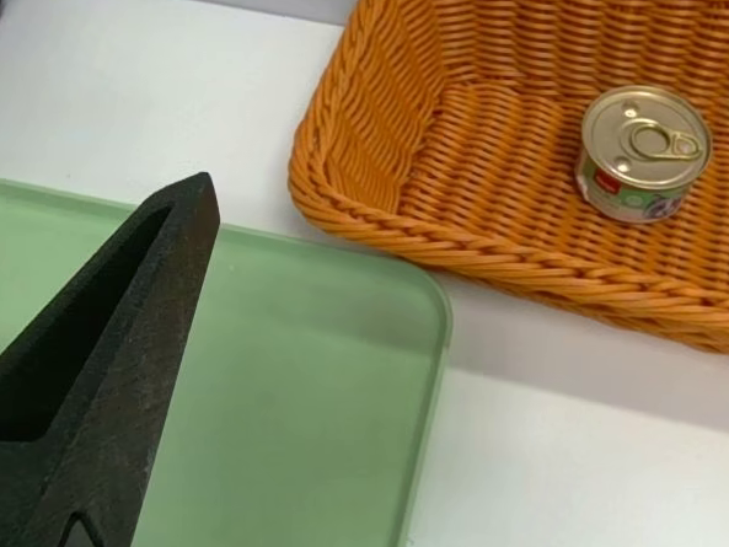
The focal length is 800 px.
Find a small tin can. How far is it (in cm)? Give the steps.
Location: (647, 133)
Edge pixels: (635, 222), (653, 88)
Apparent span = √((653 − 635)² + (222 − 88)²) = 135 px
Real span ≈ 7.4 cm
Depth = focal length × real span / apparent span = 800 × 7.4 / 135 = 43.9 cm
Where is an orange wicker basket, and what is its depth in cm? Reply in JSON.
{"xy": [505, 26], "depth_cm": 45.0}
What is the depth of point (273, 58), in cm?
49.5
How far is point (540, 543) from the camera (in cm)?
34.4
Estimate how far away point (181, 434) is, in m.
0.361
